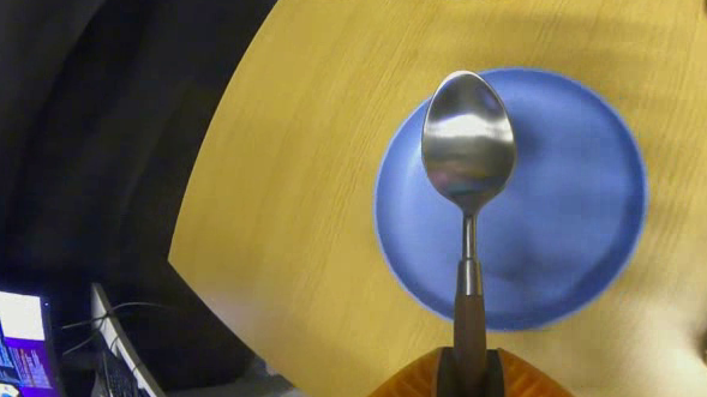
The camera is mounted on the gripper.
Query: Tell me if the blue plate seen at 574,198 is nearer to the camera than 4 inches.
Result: no
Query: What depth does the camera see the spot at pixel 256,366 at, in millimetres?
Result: It's roughly 1213 millimetres from the lens.
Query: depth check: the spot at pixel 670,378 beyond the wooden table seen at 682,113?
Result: no
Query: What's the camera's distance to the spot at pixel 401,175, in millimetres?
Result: Somewhere near 314 millimetres.
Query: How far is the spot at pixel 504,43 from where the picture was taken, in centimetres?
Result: The camera is 30.4 centimetres from the spot at pixel 504,43.
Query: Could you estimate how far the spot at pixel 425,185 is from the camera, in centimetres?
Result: 31.0 centimetres from the camera.
